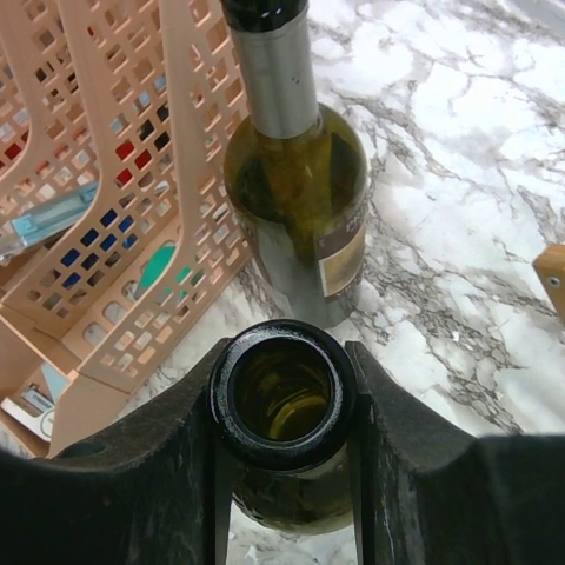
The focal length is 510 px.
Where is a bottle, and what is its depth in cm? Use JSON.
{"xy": [294, 159], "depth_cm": 22.6}
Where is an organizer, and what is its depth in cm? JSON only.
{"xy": [48, 94], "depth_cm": 37.8}
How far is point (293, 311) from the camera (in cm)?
37.0
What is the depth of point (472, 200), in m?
0.45
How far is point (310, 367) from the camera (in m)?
0.11
